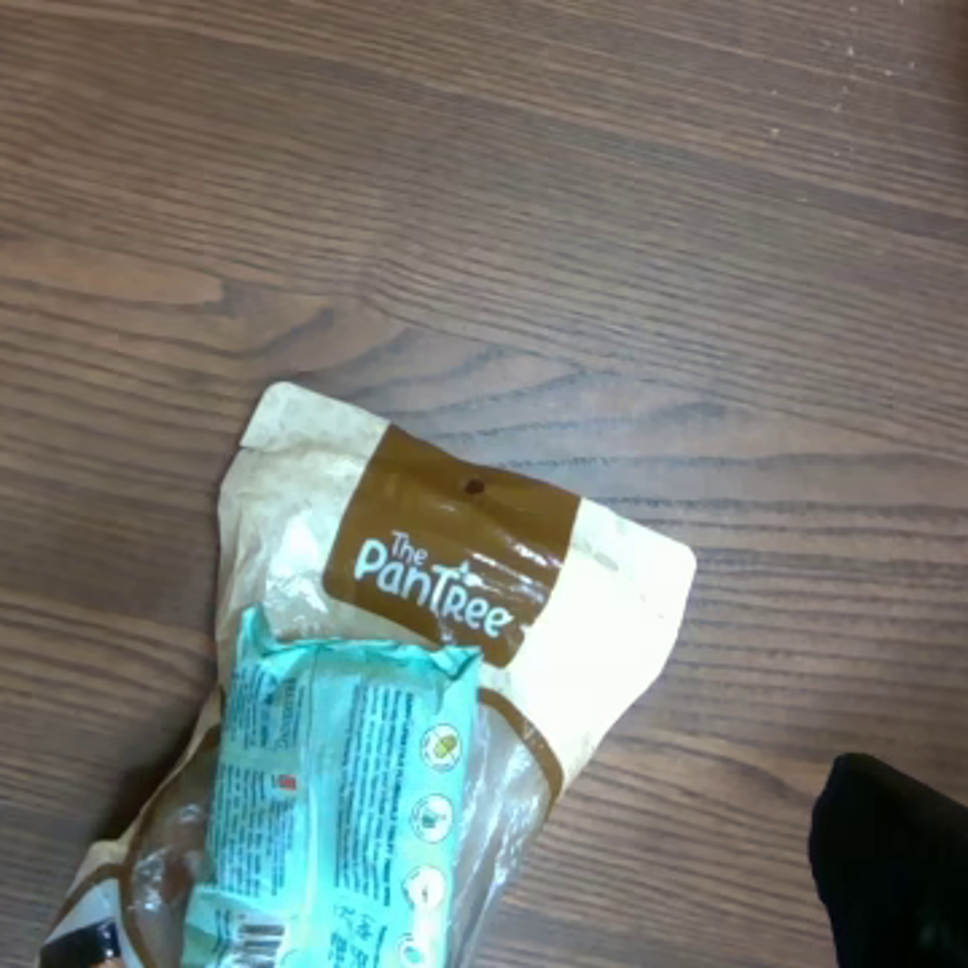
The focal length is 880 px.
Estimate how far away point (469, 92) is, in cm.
32.0
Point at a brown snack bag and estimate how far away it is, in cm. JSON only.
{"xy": [396, 541], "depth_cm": 27.1}
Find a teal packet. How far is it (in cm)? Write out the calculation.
Position in the image: (326, 885)
Edges: (217, 787), (460, 815)
Apparent span = √((460 - 217)² + (815 - 787)²) = 245 px
Physical span ≈ 6.9 cm
Distance = focal length × physical span / apparent span = 880 × 6.9 / 245 = 24.8 cm
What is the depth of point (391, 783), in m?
0.239
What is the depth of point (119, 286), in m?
0.307
